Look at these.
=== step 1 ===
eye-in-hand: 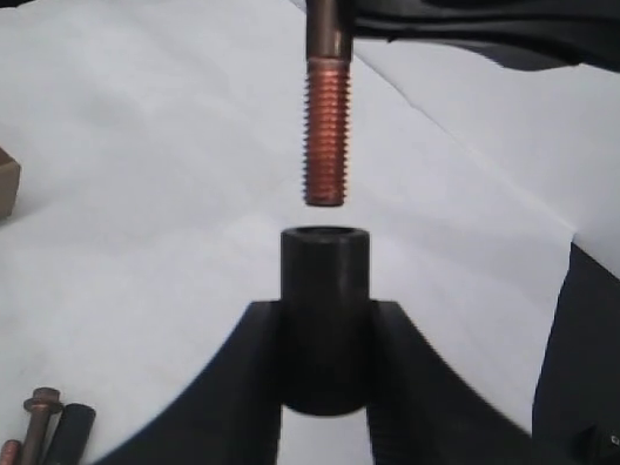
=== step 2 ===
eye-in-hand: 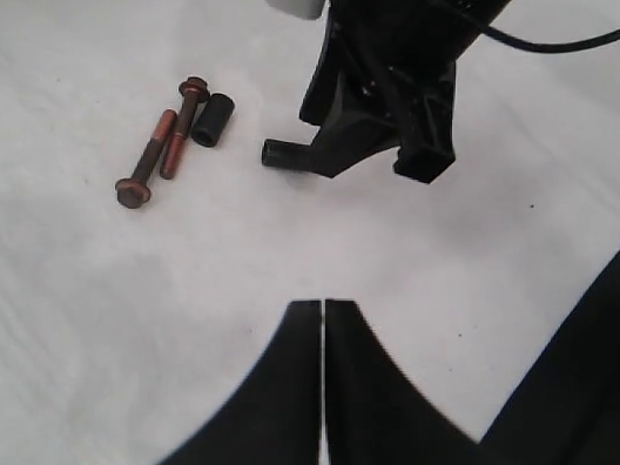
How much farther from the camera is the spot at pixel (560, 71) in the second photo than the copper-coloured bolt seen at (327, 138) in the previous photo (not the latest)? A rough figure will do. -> 41 cm
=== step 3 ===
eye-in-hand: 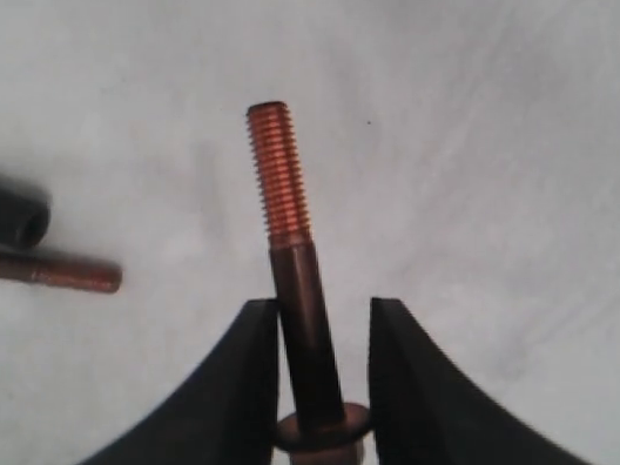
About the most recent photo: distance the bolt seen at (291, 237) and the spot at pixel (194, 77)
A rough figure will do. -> About 12 cm
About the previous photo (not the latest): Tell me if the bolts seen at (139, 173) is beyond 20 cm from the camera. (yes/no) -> Yes
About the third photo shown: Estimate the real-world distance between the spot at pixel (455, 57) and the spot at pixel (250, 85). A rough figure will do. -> About 7 cm
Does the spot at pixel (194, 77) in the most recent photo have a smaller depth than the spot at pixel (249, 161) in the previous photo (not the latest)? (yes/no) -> Yes
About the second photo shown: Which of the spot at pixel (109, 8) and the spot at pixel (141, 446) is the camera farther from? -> The spot at pixel (109, 8)
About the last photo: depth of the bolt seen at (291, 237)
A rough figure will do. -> About 11 cm
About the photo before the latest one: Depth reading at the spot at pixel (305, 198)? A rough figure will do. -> About 38 cm
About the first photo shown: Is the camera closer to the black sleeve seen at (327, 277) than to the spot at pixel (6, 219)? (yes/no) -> Yes
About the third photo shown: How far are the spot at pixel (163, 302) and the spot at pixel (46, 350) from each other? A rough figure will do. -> About 5 cm
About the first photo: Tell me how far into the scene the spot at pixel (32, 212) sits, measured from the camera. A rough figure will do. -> About 40 cm
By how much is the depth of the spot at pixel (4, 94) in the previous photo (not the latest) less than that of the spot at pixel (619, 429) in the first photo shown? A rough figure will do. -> 20 cm
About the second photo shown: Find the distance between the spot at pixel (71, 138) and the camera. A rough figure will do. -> About 35 cm
